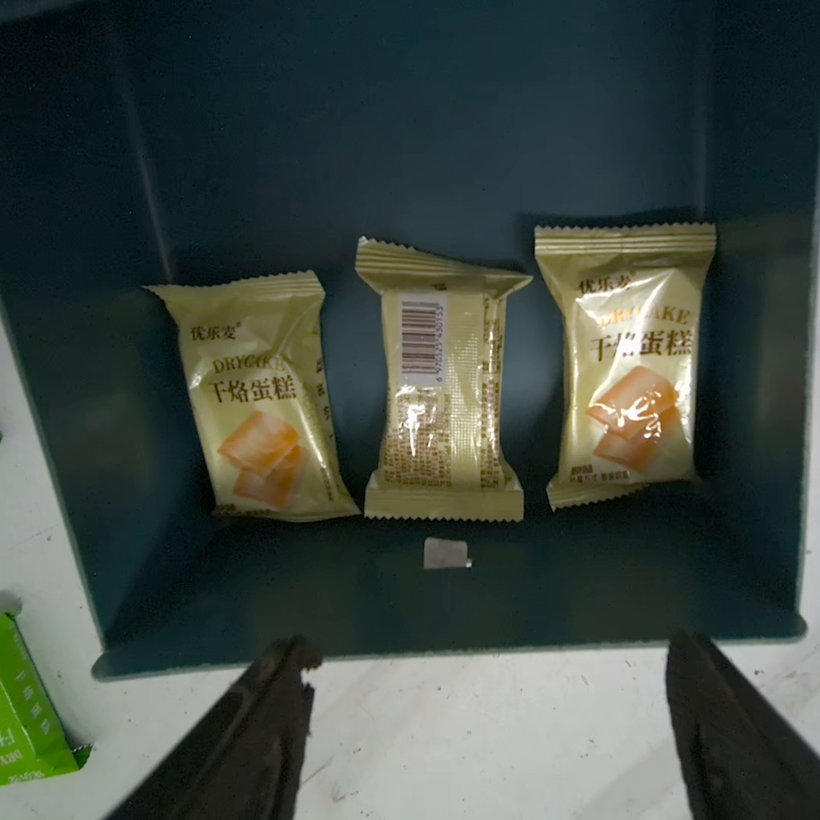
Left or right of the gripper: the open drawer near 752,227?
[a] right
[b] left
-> a
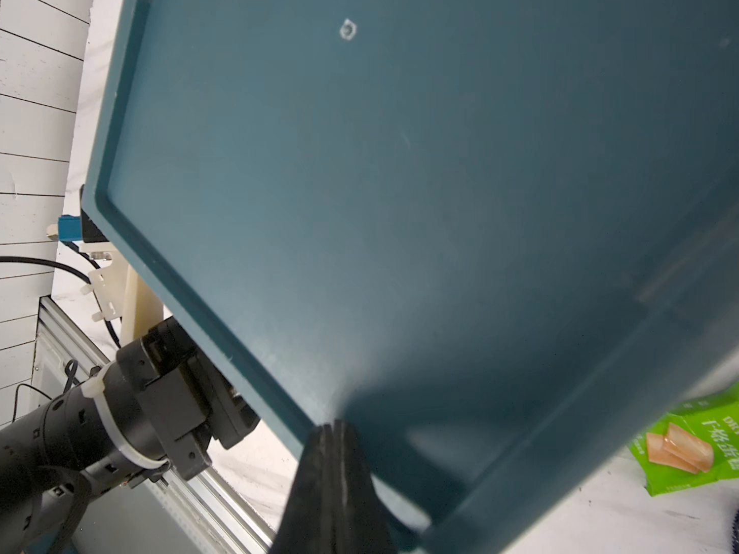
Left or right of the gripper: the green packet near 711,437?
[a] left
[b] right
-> b
